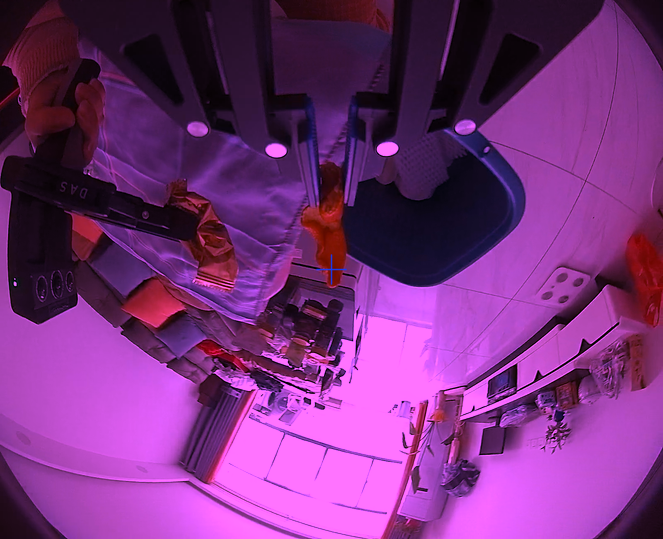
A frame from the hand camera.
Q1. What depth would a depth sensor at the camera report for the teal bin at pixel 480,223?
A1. 0.25 m from the camera.

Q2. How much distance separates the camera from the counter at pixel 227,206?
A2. It's 0.23 m away.

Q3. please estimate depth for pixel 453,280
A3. About 1.22 m from the camera.

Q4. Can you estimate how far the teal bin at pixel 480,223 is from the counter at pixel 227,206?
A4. 0.27 m or so.

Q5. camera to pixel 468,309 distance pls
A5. Its depth is about 1.36 m.

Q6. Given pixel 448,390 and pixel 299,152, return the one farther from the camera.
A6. Pixel 448,390 is the more distant one.

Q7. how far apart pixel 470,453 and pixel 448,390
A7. That's roughly 0.87 m.

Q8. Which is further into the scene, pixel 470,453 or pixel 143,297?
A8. pixel 470,453

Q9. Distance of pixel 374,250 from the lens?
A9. About 0.33 m from the camera.

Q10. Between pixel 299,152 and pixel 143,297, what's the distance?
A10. Around 2.04 m, point to point.

